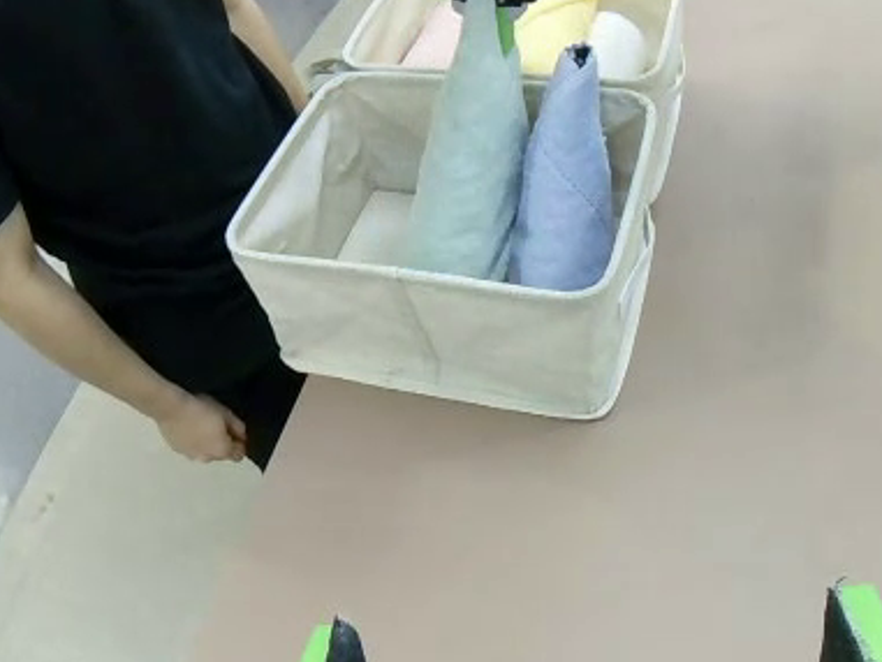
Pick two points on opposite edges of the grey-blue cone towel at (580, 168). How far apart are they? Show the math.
Actual size ≈ 6.4 cm
Endpoints: (524, 161), (612, 172)
Size in the image = √((612 − 524)² + (172 − 161)²) = 89 px
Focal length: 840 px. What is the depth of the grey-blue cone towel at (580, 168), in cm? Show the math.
Distance = focal length × actual size / size in the image = 840 × 6.4 / 89 = 60.4 cm
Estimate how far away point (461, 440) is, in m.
0.625
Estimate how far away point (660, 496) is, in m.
0.585
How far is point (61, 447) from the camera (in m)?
1.748
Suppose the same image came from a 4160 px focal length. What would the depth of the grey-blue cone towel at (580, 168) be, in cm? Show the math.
Distance = focal length × actual size / size in the image = 4160 × 6.4 / 89 = 299.1 cm
